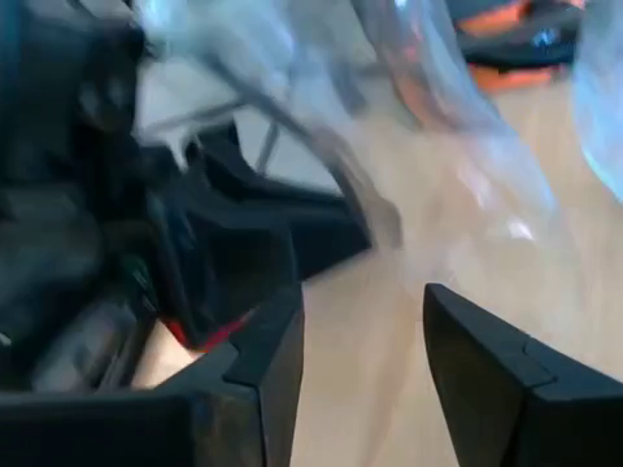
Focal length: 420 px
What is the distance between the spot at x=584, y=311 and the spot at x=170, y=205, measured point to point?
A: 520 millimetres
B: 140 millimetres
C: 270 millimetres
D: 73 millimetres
B
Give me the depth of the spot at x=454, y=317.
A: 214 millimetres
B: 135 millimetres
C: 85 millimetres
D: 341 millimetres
C
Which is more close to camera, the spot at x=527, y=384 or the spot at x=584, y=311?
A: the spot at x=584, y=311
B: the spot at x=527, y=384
B
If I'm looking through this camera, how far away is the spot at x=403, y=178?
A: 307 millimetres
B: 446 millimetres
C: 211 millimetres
C
